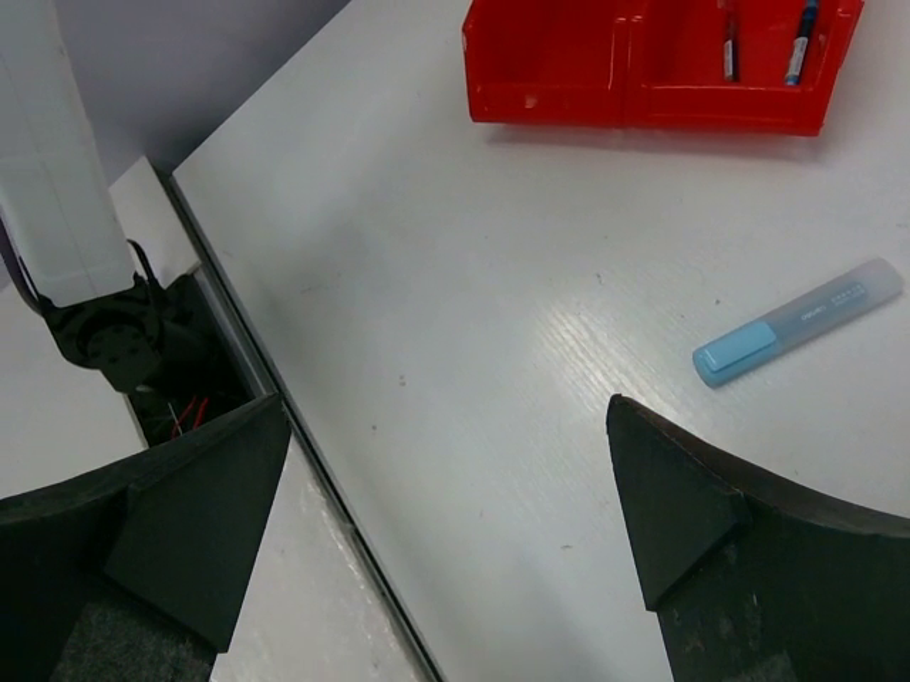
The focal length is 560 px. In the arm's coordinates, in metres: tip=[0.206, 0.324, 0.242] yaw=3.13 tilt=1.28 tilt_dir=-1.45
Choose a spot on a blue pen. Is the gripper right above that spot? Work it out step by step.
Blue pen: pixel (870, 284)
Going straight down, the gripper lands at: (597, 495)
Offset right in the picture: about 0.165 m
Offset up in the picture: about 0.110 m
Picture right, in the arm's axes = (cos(yaw), sin(yaw)) = (cos(3.13), sin(3.13)) = (-1.000, 0.012)
Picture up, in the arm's axes = (-sin(yaw), cos(yaw)) = (-0.012, -1.000)
Move = offset right * picture right + offset up * picture up = 0.165 * (-1.000, 0.012) + 0.110 * (-0.012, -1.000) = (-0.166, -0.108) m
New position = tip + move = (0.206, 0.324) + (-0.166, -0.108) = (0.040, 0.216) m
Length of the move = sqrt((-0.166)^2 + (-0.108)^2) = 0.198 m
Lined up (within 0.02 m)? 0.198 >= 0.02, so no
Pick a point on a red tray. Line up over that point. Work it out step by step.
Red tray: pixel (558, 63)
Going straight down, the gripper lands at: (597, 495)
Offset right in the picture: about -0.002 m
Offset up in the picture: about 0.337 m
Picture right, in the arm's axes = (cos(yaw), sin(yaw)) = (cos(3.13), sin(3.13)) = (-1.000, 0.012)
Picture up, in the arm's axes = (-sin(yaw), cos(yaw)) = (-0.012, -1.000)
Move = offset right * picture right + offset up * picture up = -0.002 * (-1.000, 0.012) + 0.337 * (-0.012, -1.000) = (-0.002, -0.337) m
New position = tip + move = (0.206, 0.324) + (-0.002, -0.337) = (0.204, -0.013) m
Length of the move = sqrt((-0.002)^2 + (-0.337)^2) = 0.337 m
Lined up before the move (within 0.02 m)? 0.337 >= 0.02, so no
